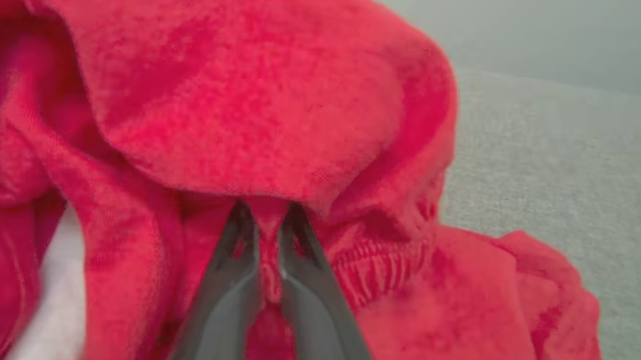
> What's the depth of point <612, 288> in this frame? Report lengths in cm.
17.6 cm
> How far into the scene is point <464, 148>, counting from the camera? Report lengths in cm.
23.3 cm
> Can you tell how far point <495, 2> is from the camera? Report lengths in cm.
55.9 cm
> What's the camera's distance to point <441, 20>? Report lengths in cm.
59.6 cm
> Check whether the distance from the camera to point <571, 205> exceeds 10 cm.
yes
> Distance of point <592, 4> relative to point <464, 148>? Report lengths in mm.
451 mm
